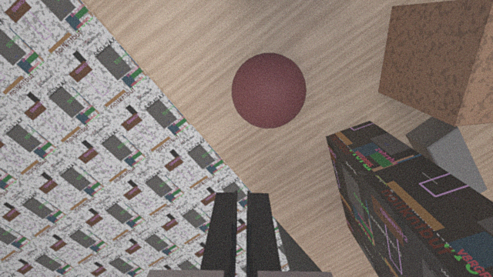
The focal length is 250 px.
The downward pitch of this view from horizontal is 65°.
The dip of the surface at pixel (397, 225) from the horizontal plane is 90°.
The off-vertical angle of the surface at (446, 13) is 0°.
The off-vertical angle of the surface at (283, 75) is 53°.
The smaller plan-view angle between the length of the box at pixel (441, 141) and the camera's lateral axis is 50°.
